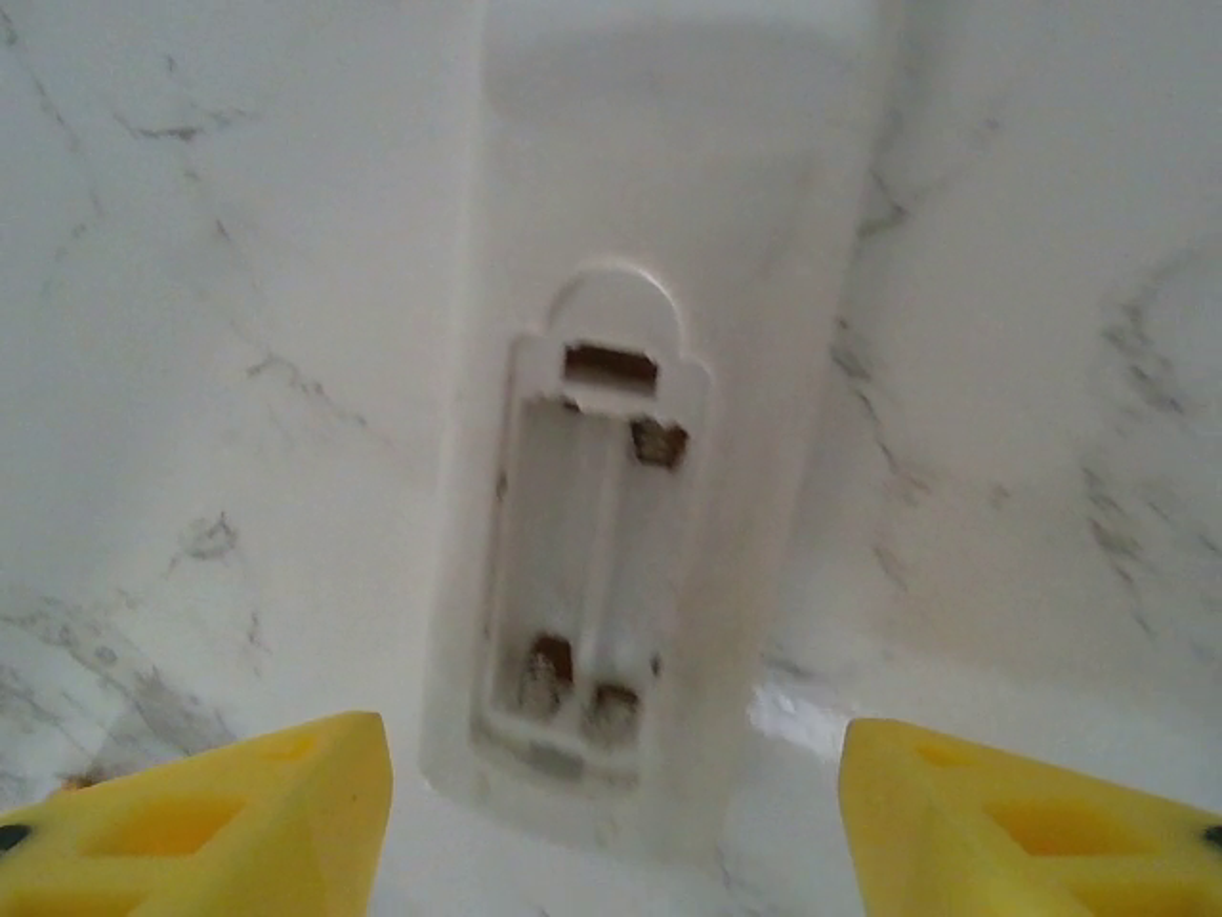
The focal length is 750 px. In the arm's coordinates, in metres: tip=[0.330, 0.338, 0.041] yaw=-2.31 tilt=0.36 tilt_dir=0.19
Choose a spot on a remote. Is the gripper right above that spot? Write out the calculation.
Remote: pixel (650, 287)
Where the gripper would land: (631, 724)
Error right in the image ≈ 0.003 m
Error up in the image ≈ 0.057 m
Image right, in the arm's axes = (cos(yaw), sin(yaw)) = (cos(-2.31), sin(-2.31)) = (-0.674, -0.739)
Image up, in the arm's axes = (-sin(yaw), cos(yaw)) = (0.739, -0.674)
Move = error right × image right + error up × image up = 0.003 × (-0.674, -0.739) + 0.057 × (0.739, -0.674) = (0.040, -0.041) m
New position = tip + move = (0.330, 0.338) + (0.040, -0.041) = (0.370, 0.297) m
Length of the move = √(0.040² + (-0.041)²) = 0.057 m
Lined up (within 0.02 m)? 0.057 ≥ 0.02, so no
